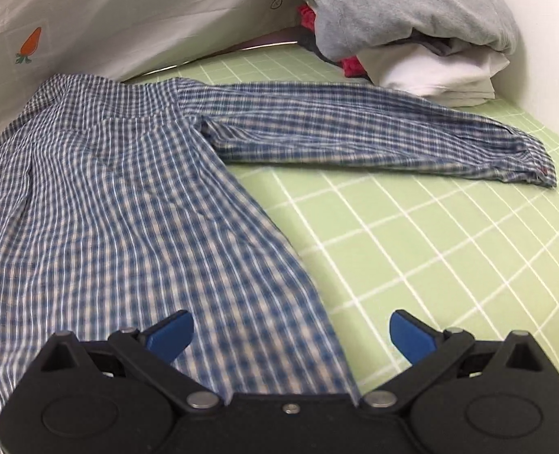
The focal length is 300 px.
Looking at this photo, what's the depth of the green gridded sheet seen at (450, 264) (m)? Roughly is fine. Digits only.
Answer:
0.19
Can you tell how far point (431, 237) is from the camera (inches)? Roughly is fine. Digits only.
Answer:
8
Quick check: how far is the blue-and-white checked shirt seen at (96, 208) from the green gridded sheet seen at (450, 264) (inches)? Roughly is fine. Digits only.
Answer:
11
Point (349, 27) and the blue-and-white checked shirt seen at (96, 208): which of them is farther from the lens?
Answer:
point (349, 27)
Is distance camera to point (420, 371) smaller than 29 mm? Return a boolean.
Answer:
false
